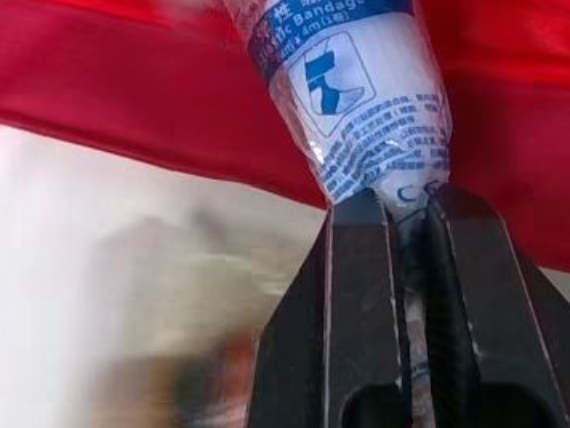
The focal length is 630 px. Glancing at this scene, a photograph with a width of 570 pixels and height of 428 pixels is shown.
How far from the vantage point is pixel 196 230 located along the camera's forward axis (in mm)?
144

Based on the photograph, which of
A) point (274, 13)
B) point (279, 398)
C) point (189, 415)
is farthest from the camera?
point (189, 415)

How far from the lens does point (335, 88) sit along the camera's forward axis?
0.098m

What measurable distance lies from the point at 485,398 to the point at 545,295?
0.015 m

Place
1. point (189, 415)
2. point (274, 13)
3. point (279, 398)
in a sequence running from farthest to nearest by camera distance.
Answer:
point (189, 415) > point (274, 13) > point (279, 398)

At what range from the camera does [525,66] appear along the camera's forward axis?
0.352 ft

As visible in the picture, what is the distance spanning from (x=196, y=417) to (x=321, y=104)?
0.079 m

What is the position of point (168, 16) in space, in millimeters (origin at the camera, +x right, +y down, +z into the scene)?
(-27, -45, 143)

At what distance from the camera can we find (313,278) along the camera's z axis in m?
0.072

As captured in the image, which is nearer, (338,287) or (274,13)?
(338,287)

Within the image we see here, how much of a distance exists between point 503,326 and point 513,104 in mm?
58

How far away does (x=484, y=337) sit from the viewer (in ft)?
0.206

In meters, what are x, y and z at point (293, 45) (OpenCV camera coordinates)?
(0.001, -0.028, 0.101)

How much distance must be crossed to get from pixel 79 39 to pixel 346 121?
0.087 m

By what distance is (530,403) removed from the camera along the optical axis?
58 mm

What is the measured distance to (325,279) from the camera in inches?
2.75

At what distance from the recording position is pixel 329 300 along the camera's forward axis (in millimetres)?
67

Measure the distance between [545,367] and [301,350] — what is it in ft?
0.079

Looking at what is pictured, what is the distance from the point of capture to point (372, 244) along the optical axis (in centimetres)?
7.5

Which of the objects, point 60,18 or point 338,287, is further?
point 60,18

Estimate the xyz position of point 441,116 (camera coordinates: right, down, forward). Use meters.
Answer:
(0.024, -0.015, 0.095)
